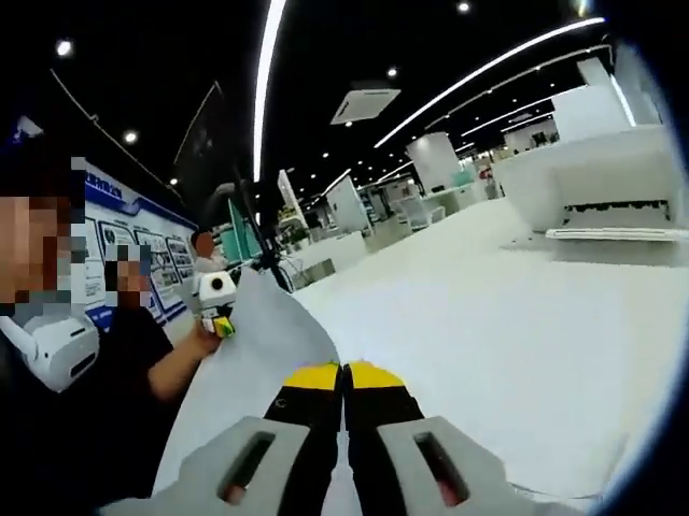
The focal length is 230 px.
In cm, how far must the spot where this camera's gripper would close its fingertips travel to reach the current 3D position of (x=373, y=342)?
13.1

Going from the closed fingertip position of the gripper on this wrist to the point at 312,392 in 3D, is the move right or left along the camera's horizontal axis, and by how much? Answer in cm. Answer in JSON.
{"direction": "left", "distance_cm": 2.4}

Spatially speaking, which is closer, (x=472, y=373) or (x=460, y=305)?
(x=472, y=373)

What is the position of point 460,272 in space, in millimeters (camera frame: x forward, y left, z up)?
(327, -185, -18)

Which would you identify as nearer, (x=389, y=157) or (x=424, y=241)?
(x=424, y=241)

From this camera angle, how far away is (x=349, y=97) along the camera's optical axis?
97.74 inches

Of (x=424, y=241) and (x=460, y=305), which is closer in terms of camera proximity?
(x=460, y=305)

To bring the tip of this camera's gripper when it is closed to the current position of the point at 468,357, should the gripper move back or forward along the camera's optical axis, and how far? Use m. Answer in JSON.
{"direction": "forward", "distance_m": 0.030}

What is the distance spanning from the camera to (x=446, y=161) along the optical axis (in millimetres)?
4944

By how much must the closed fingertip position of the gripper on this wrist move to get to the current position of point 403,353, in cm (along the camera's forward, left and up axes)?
(8.0, -4.8, -3.6)

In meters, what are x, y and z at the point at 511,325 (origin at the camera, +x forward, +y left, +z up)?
(0.162, -0.156, -0.059)

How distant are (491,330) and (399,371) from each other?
0.310 ft

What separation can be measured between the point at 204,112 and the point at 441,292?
102.2 cm

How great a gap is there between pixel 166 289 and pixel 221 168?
8.275 feet

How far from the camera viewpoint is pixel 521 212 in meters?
0.309

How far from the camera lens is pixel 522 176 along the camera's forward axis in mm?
255

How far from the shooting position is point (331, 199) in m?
3.138

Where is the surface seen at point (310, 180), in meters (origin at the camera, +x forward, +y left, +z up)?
(4.980, 0.762, 1.888)

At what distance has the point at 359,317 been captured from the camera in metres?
0.333

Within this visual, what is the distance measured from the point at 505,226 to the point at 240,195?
982mm

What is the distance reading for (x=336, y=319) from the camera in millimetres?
360

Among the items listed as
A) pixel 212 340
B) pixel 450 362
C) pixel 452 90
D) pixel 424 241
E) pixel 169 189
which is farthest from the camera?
pixel 169 189

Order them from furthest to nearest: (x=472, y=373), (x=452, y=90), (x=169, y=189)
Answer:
1. (x=169, y=189)
2. (x=452, y=90)
3. (x=472, y=373)

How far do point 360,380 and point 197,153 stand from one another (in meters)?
1.095

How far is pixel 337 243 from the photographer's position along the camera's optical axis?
2132mm

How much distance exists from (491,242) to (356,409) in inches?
17.06

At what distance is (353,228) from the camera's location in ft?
9.373
